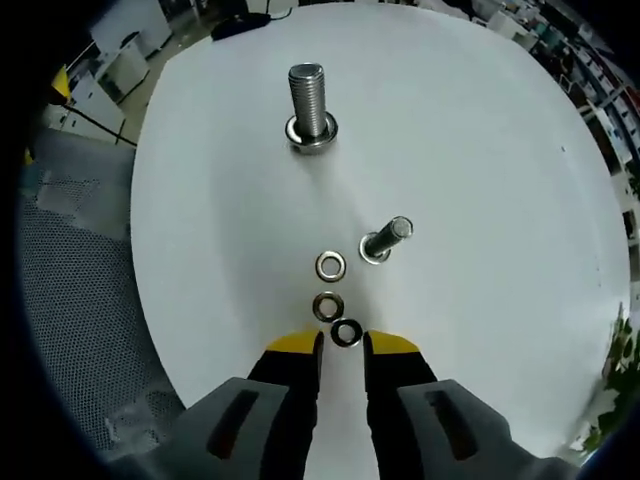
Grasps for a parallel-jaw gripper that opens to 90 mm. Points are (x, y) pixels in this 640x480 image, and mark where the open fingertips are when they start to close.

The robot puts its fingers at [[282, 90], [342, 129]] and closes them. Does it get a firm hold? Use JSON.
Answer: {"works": true}

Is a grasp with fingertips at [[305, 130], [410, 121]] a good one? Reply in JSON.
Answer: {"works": false, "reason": "slips"}

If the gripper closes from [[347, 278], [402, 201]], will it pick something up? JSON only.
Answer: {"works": true}

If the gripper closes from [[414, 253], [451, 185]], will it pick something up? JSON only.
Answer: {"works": false, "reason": "finger_hits_object"}

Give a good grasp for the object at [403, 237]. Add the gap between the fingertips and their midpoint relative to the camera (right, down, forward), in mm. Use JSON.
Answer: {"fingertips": [[362, 209], [402, 274]], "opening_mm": 38, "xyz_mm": [24, 1, 103]}

